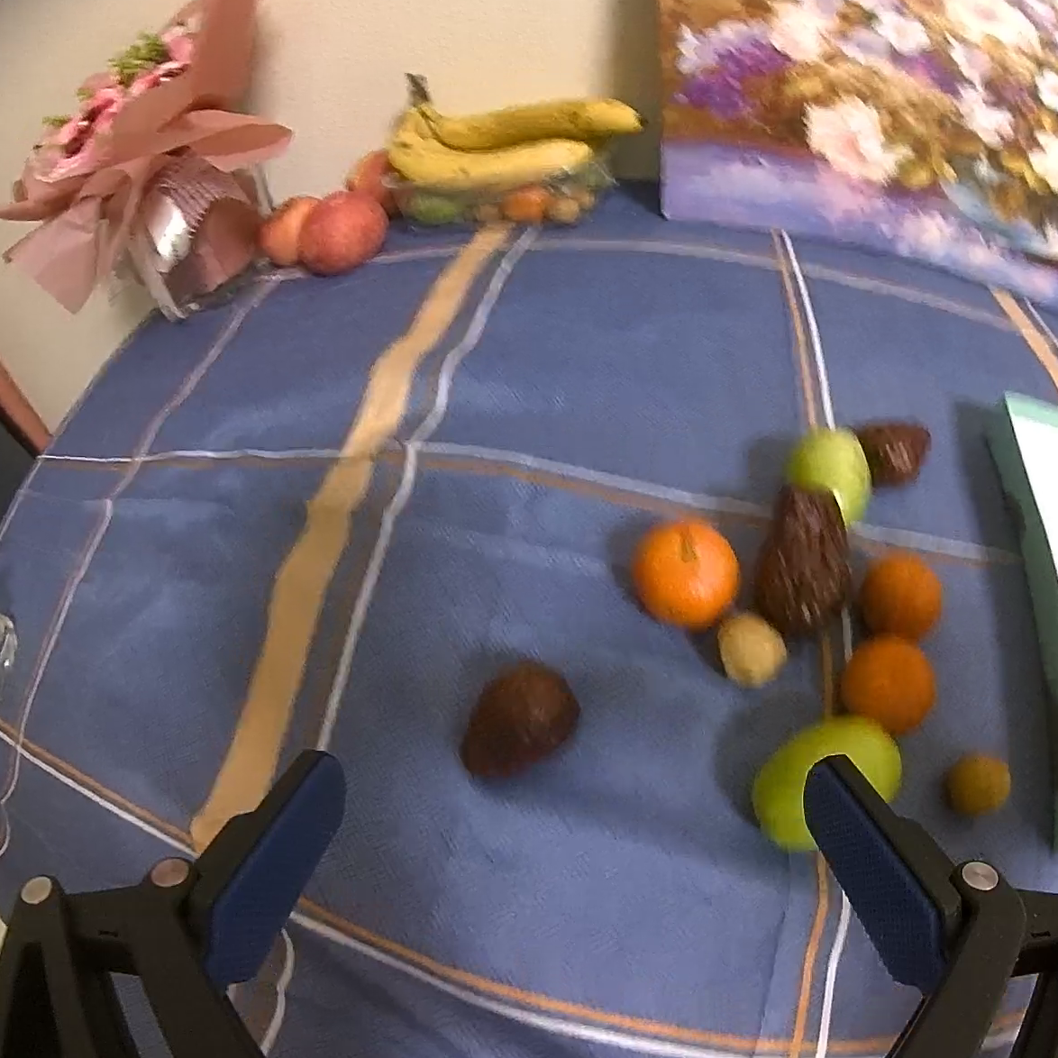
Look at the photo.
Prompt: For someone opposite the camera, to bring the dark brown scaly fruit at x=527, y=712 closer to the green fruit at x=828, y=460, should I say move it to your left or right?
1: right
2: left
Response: 2: left

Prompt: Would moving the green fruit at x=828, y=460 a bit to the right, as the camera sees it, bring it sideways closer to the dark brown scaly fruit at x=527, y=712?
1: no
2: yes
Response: 1: no

